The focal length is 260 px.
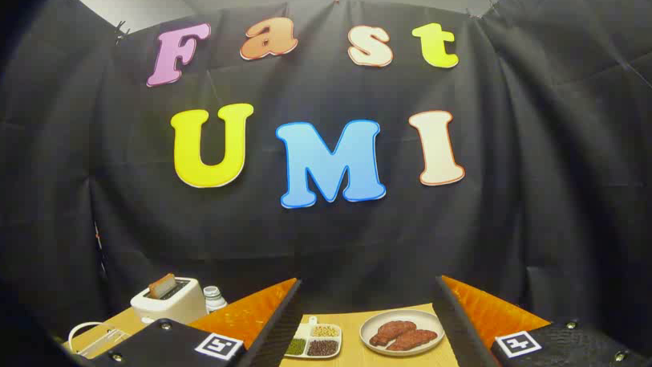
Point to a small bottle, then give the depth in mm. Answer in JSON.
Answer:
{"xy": [215, 298], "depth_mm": 466}

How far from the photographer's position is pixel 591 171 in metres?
0.480

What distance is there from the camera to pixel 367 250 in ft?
2.647

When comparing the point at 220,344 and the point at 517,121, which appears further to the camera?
the point at 517,121

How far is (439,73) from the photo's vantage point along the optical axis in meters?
0.842

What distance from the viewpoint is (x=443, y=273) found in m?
0.775

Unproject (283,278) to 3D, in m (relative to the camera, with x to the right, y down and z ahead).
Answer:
(-0.146, 0.344, 0.787)

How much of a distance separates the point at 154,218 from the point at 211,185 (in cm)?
26.3

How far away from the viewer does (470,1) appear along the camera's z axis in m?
0.898

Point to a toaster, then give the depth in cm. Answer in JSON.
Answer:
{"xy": [168, 299], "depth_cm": 44.3}

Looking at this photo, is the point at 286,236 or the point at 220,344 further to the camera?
the point at 286,236

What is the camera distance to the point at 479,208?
2.516 feet

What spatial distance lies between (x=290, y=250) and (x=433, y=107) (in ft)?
2.374

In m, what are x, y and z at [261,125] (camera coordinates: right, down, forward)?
(-0.210, -0.205, 0.796)

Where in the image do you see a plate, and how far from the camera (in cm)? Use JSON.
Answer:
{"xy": [402, 333], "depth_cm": 48.8}

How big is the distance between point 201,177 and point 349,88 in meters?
0.581

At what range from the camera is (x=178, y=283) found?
54.3 cm

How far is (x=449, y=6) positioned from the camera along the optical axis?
2.963 ft

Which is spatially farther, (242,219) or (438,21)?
(438,21)

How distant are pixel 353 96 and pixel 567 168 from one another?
2.569 feet
